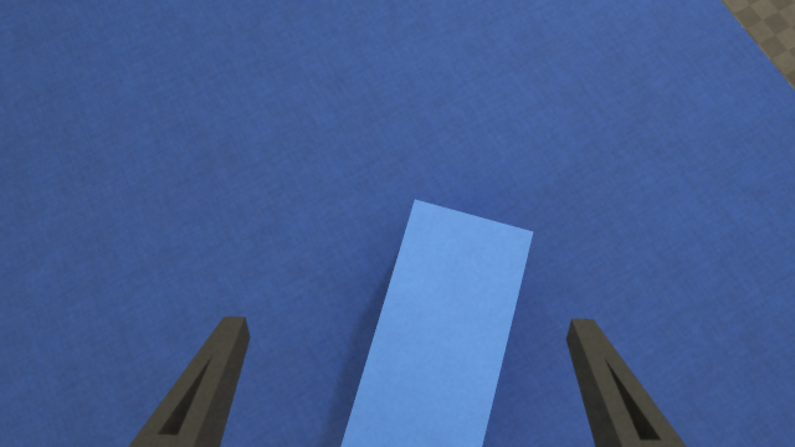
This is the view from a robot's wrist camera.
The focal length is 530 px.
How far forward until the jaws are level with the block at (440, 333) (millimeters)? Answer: Approximately 54 mm.
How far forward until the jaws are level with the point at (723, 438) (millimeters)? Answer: Approximately 46 mm.
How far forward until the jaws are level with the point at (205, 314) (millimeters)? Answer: Approximately 81 mm.
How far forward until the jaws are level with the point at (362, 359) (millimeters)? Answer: Approximately 68 mm.
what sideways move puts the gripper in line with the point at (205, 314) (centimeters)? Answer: Something like 8.1 cm to the left.
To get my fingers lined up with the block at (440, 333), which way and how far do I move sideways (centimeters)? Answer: It's 1.2 cm to the right.
